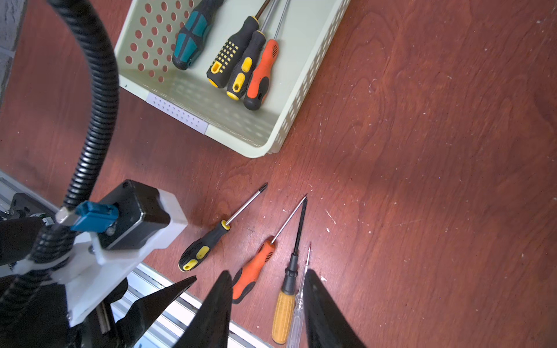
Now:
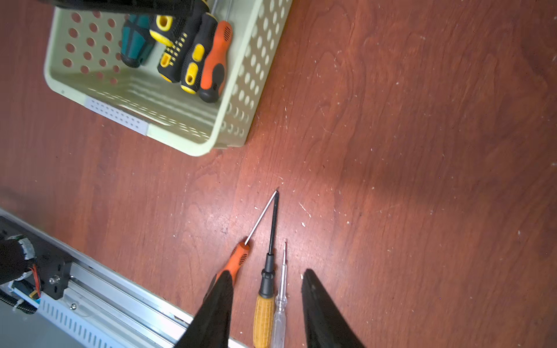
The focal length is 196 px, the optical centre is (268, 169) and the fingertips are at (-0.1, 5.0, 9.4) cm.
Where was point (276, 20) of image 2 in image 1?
[324, 46]
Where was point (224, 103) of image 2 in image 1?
[283, 114]
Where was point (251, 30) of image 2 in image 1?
[314, 55]
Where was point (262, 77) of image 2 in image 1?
[305, 94]
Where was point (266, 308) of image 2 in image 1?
[288, 304]
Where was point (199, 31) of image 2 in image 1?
[249, 45]
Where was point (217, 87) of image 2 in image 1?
[261, 97]
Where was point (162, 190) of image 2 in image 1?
[194, 184]
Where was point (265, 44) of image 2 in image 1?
[314, 66]
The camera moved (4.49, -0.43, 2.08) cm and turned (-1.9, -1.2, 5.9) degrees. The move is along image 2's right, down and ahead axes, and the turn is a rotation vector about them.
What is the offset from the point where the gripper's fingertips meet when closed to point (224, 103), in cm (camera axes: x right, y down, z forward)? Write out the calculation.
Same point in image 1: (283, 114)
Lens distortion: small
Corrected for the turn = (283, 114) rotated by (1.9, 1.2, -5.9) degrees = (281, 105)
Disparity in x = 281 − 224 = 57 px
Pixels from centre = 281 − 268 = 13 px
Depth = (focal length × move right − pixels from centre × move ahead) / disparity = (196 × 4.49 − 13 × 2.08) / 57 = (880.04 − 27.04) / 57 = 853 / 57 = 15.0 cm
Right of the camera ≈ -3.4 cm
Down from the camera ≈ -4.7 cm
Offset = (right, down, depth) − fingertips = (-3.4, -4.7, 15.0) − (-0.1, 5.0, 9.4) = (-3.3, -9.7, 5.6) cm
Between the fingers? no
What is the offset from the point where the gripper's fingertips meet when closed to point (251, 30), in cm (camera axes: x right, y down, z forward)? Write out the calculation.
Same point in image 1: (314, 55)
Lens distortion: small
Corrected for the turn = (314, 55) rotated by (1.9, 1.2, -5.9) degrees = (307, 41)
Disparity in x = 307 − 251 = 56 px
Pixels from centre = 307 − 268 = 39 px
Depth = (focal length × move right − pixels from centre × move ahead) / disparity = (196 × 4.49 − 39 × 2.08) / 56 = (880.04 − 81.12) / 56 = 798.92 / 56 = 14.3 cm
Right of the camera ≈ -1.2 cm
Down from the camera ≈ -9.6 cm
Offset = (right, down, depth) − fingertips = (-1.2, -9.6, 14.3) − (-0.1, 5.0, 9.4) = (-1.1, -14.6, 4.9) cm
Between the fingers? no
